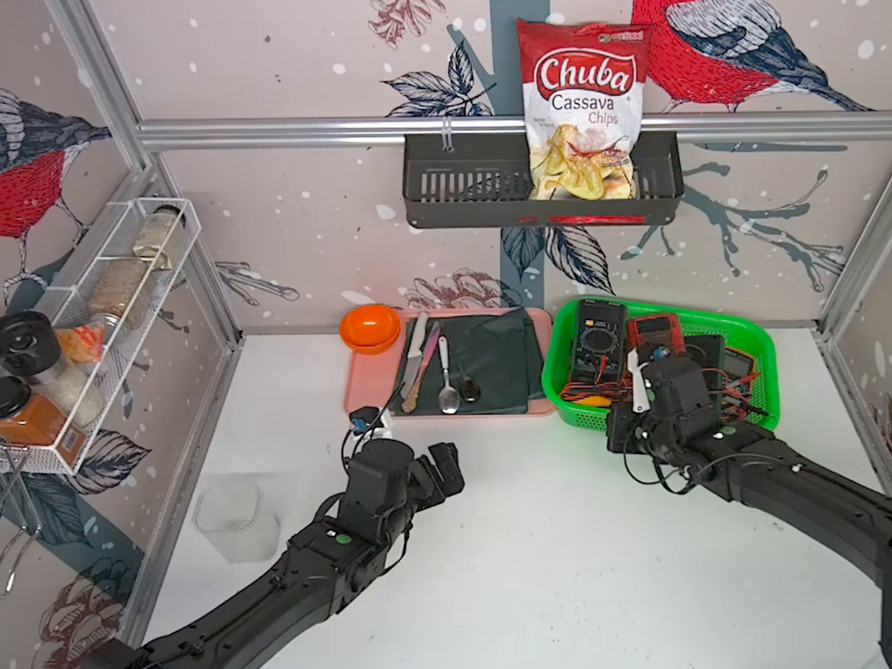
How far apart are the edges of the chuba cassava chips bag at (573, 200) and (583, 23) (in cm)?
22.6
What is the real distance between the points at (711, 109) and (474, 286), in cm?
51.1
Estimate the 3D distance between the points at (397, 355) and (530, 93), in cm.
53.1
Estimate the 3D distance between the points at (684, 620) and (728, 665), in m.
0.074
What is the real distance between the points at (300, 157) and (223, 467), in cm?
52.4
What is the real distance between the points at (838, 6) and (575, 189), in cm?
42.5
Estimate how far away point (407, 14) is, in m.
0.855
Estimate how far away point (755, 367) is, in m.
1.071
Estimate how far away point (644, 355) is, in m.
0.818
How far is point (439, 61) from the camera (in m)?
0.906
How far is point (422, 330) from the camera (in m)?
1.211
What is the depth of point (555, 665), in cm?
84.8
